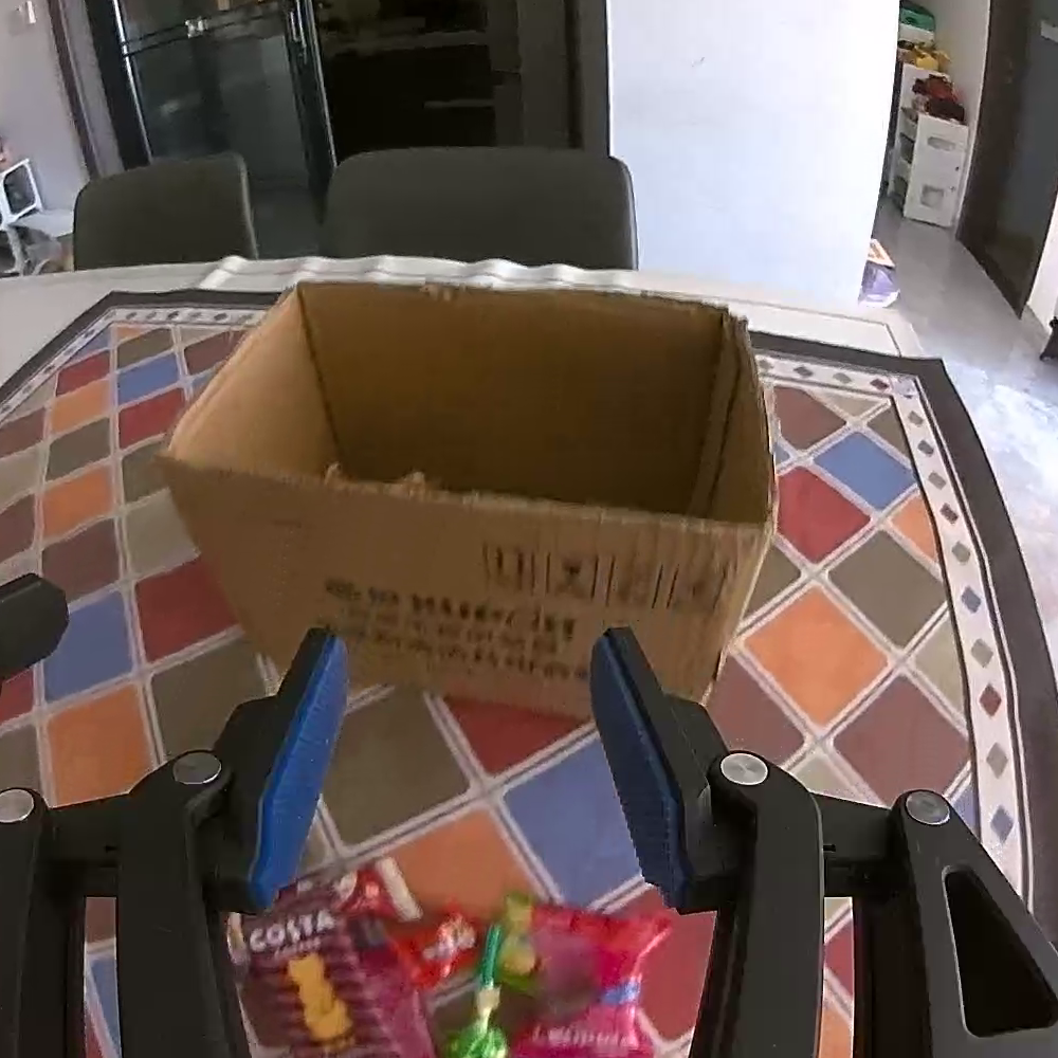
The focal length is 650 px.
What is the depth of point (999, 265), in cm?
218.3
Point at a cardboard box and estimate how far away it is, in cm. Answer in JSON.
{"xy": [380, 411], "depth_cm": 37.8}
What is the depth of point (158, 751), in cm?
29.6
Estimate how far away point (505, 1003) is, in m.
0.20
